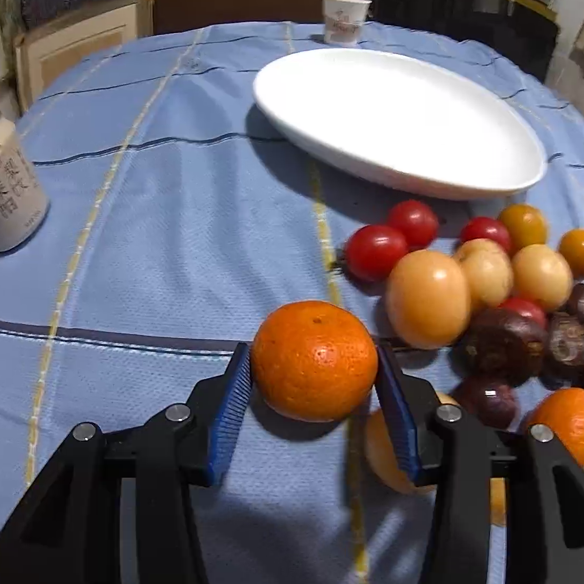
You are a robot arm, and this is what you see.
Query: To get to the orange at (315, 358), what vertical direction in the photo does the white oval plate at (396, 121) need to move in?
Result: down
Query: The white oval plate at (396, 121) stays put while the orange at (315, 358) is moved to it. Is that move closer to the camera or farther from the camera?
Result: farther
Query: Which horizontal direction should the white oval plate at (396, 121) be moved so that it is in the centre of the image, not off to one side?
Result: left
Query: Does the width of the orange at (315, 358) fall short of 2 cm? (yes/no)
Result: no
